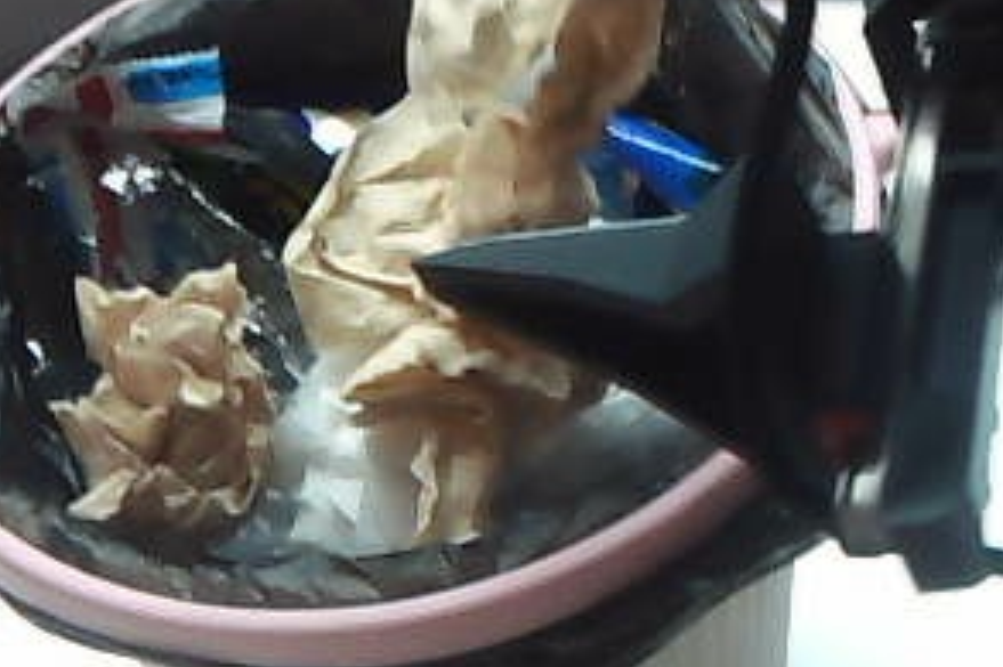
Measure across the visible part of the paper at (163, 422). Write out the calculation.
Physical size: about 5.2 cm
Edges: (151, 292), (174, 527)
Size in pixels = sqrt((174 - 151)^2 + (527 - 292)^2) = 236 px
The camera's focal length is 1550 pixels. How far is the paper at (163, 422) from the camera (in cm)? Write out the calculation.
Distance = focal length * physical size / size in pixels = 1550 * 5.2 / 236 = 34.2 cm
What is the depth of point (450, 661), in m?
0.317
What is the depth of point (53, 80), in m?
0.445
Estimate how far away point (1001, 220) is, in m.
0.220
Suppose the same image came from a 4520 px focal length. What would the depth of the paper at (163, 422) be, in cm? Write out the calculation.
Distance = focal length * physical size / size in pixels = 4520 * 5.2 / 236 = 99.6 cm
